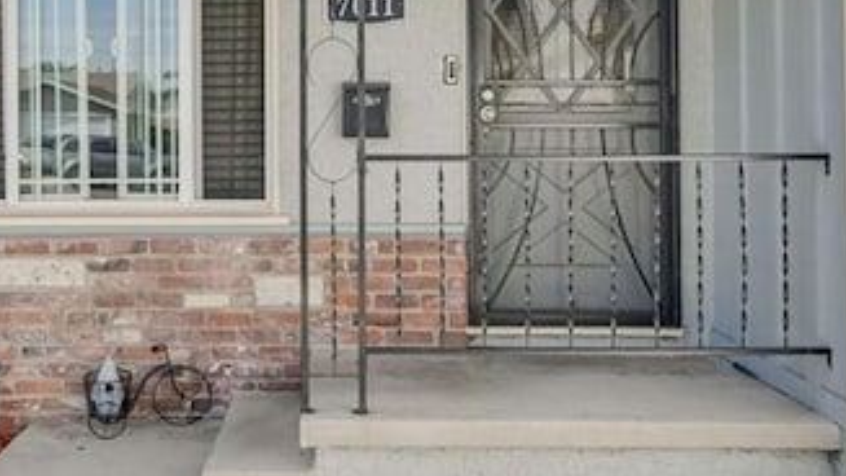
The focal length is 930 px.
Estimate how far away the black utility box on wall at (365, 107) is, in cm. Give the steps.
Edges: (368, 82), (368, 139)
Physical span: about 28.4 cm
Apparent span = 139 - 82 = 57 px
Distance from the camera = focal length * physical span / apparent span = 930 * 28.4 / 57 = 463.4 cm
